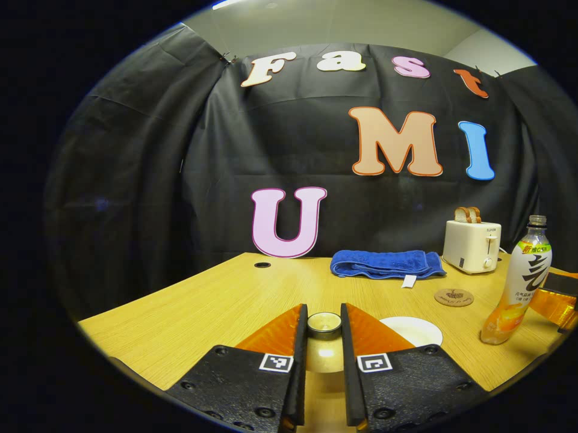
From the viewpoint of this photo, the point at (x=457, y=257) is 399 millimetres away.
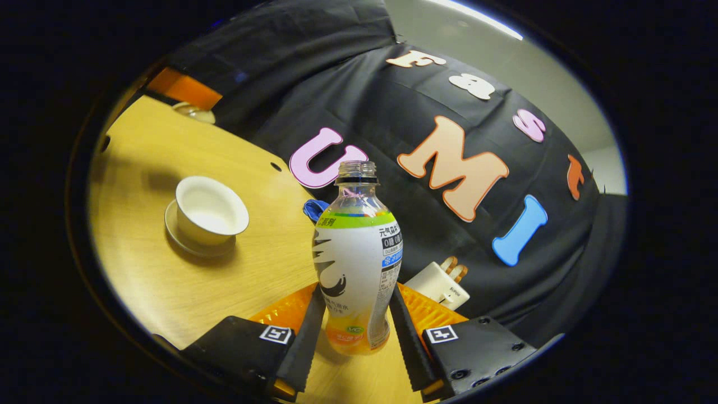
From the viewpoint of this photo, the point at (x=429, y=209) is 666 millimetres away.
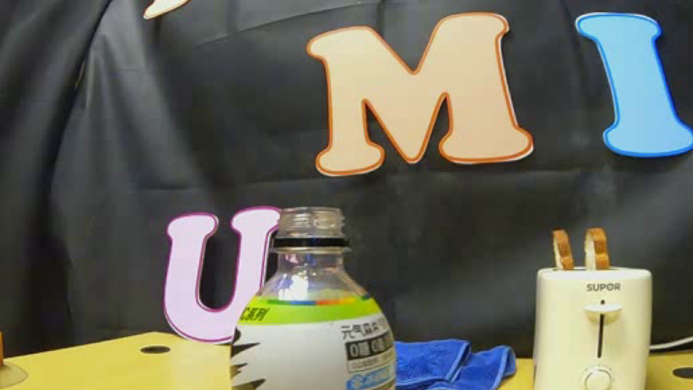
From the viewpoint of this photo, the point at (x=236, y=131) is 963 millimetres away.
